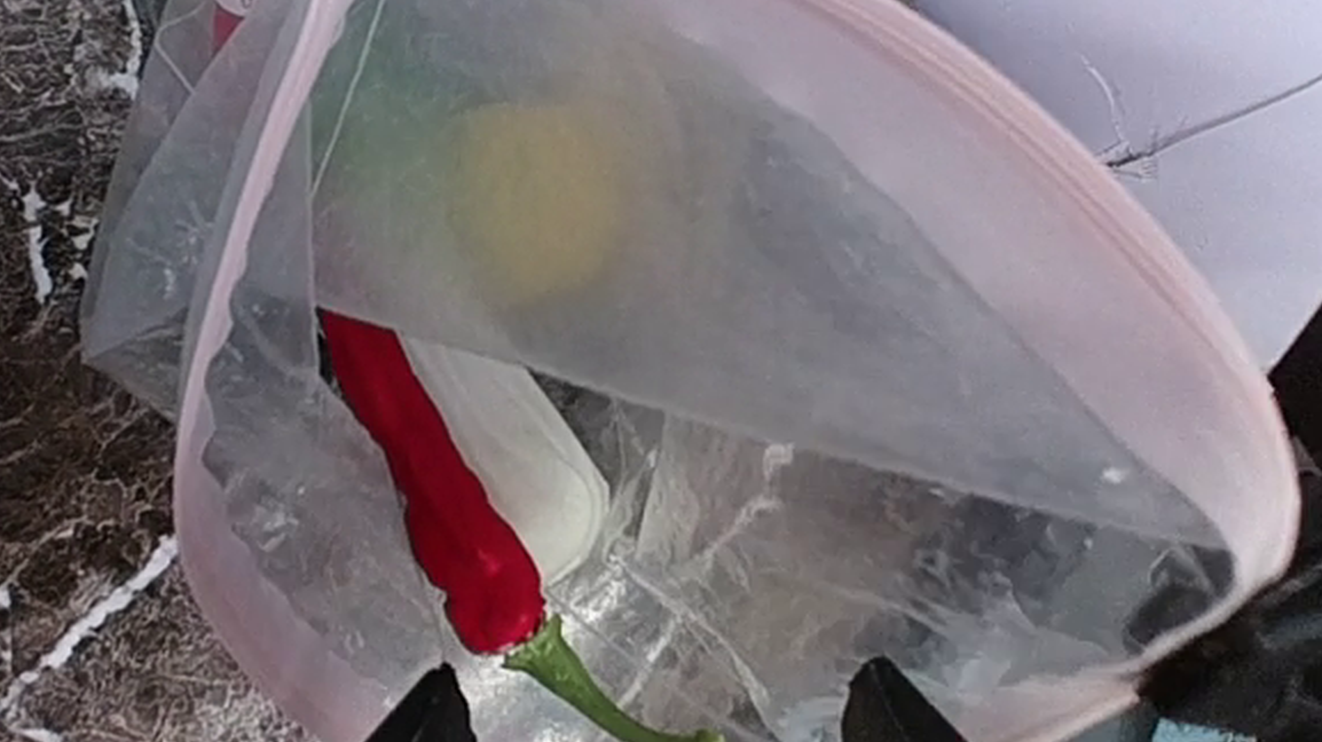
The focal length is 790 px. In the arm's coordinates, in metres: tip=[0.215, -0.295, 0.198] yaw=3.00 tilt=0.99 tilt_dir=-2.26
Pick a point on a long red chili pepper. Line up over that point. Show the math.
Long red chili pepper: at (466, 546)
Where the gripper would land: (309, 618)
Error right in the picture ~ 0.012 m
Error up in the picture ~ 0.024 m
Picture right, in the arm's axes = (cos(yaw), sin(yaw)) = (cos(3.00), sin(3.00)) = (-0.990, 0.141)
Picture up, in the arm's axes = (-sin(yaw), cos(yaw)) = (-0.141, -0.990)
Move = error right * picture right + error up * picture up = 0.012 * (-0.990, 0.141) + 0.024 * (-0.141, -0.990) = (-0.015, -0.022) m
Goal = tip + move = (0.215, -0.295) + (-0.015, -0.022) = (0.200, -0.317) m
Distance to move = sqrt((-0.015)**2 + (-0.022)**2) = 0.027 m
Lined up already (within 0.02 m)? 0.027 >= 0.02, so no
